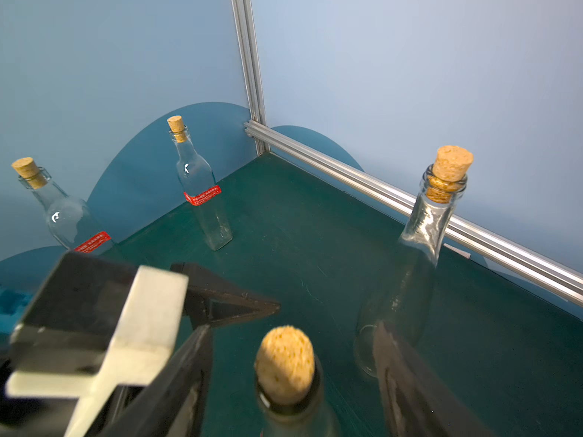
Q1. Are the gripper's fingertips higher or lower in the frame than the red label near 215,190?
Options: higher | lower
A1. lower

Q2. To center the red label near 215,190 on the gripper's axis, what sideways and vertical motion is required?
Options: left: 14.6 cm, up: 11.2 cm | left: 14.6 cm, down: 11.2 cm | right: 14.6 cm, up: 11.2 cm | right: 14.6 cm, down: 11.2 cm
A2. left: 14.6 cm, down: 11.2 cm

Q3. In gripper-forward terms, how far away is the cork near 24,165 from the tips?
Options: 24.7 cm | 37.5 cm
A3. 24.7 cm

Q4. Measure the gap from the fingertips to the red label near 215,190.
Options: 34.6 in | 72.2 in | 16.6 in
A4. 16.6 in

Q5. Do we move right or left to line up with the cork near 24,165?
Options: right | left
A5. left

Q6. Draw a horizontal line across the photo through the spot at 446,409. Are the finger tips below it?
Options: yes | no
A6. no

